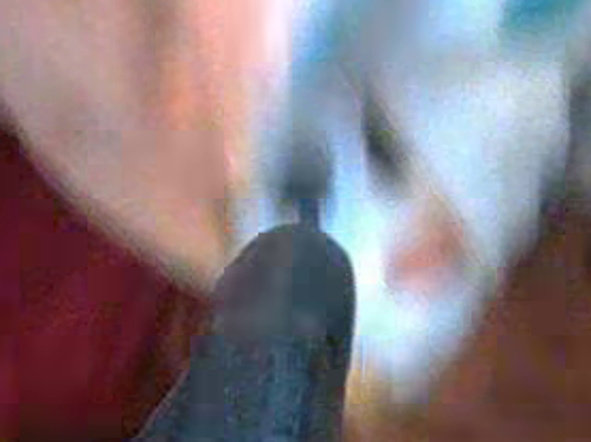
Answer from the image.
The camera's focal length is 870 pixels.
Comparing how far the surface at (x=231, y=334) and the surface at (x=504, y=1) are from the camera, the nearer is the surface at (x=231, y=334).
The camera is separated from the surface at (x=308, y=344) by 74 mm.
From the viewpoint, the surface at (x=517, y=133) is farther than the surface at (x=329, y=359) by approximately 149 mm.
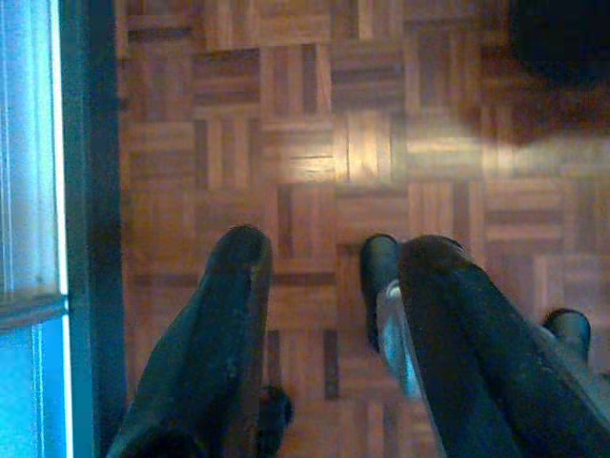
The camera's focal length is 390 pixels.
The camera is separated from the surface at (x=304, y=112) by 662 mm.
